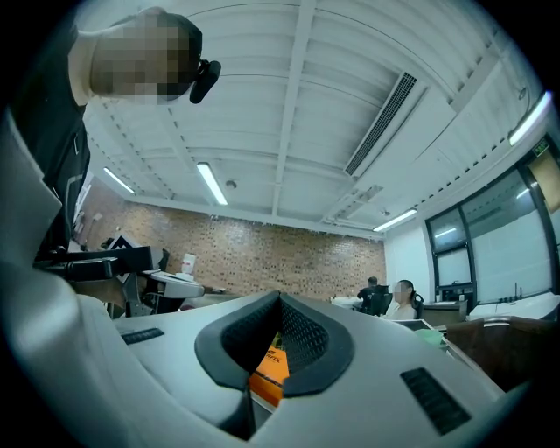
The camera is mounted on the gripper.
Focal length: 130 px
Prompt: Is the point at (302, 152) farther from the camera than the point at (185, 222)? Write 1 for yes and 0 for no.
Response: 0

Prompt: Distance between the point at (367, 178) and the point at (163, 198) please
Response: Straight line: 7.43 metres.

Prompt: Which of the two, the point at (236, 114) or the point at (163, 198), is further from the camera?
Response: The point at (163, 198), it's more distant.

Prompt: how far away is the point at (247, 163) from the point at (236, 114)
Response: Looks like 1.18 metres.

